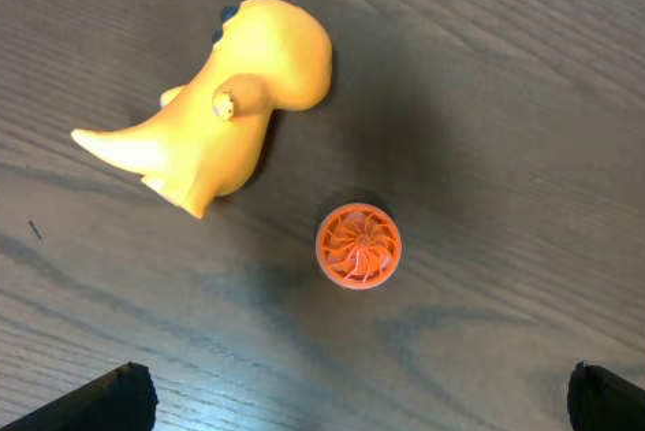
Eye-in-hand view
Operator: To make the orange disc bump the orange toy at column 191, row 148 by a sideways shove, should the shove go rightward or leftward, as the camera sees it?
Robot: Leftward.
Operator: To touch the orange disc and then the orange toy, should the gripper travel to the left or right?
Robot: Left.
